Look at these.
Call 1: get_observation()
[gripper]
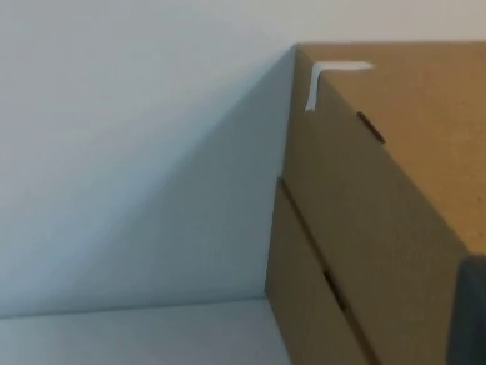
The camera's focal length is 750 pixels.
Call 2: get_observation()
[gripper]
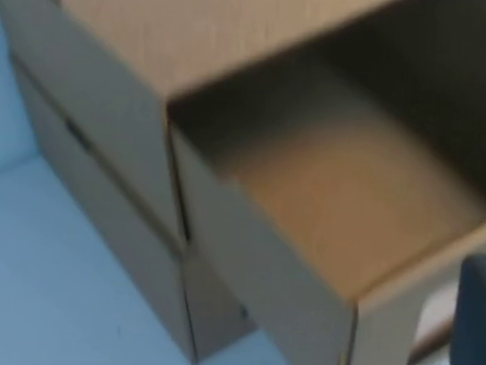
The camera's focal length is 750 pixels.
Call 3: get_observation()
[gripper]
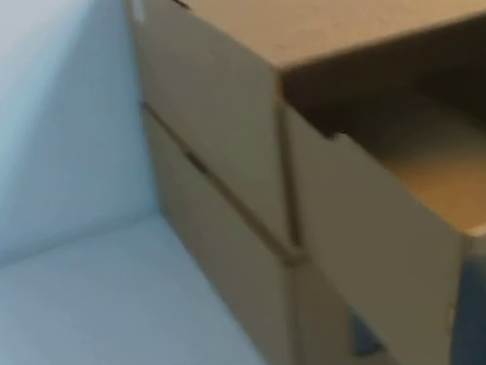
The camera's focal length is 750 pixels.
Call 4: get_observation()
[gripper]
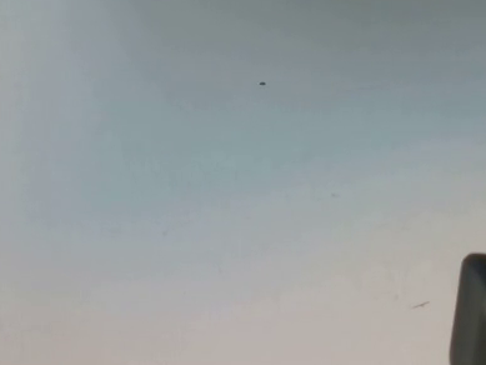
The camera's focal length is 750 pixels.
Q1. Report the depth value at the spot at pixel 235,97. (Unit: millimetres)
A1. 342 mm

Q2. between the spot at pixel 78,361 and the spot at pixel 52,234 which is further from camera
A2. the spot at pixel 52,234

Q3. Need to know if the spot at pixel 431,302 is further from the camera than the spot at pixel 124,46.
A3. no

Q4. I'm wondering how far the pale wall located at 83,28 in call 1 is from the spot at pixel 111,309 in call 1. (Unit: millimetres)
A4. 291 mm

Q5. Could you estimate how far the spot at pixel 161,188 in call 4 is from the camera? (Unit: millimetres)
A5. 306 mm

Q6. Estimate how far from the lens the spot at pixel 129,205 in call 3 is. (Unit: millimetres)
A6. 823 mm

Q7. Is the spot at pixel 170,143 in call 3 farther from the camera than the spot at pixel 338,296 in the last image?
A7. yes

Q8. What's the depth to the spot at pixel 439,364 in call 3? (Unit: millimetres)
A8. 401 mm

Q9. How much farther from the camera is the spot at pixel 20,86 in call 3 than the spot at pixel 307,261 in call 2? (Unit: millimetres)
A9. 340 mm

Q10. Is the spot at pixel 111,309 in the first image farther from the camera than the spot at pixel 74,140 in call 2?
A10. yes

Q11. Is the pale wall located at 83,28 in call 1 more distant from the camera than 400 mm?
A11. yes

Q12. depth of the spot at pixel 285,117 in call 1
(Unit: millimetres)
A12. 656 mm

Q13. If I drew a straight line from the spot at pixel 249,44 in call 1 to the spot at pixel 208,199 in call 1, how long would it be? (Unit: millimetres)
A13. 152 mm

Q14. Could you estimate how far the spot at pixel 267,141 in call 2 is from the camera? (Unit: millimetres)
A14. 607 mm

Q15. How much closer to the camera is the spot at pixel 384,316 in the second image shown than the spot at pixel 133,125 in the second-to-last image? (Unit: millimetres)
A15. 407 mm

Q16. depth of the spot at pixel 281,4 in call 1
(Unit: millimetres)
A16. 598 mm

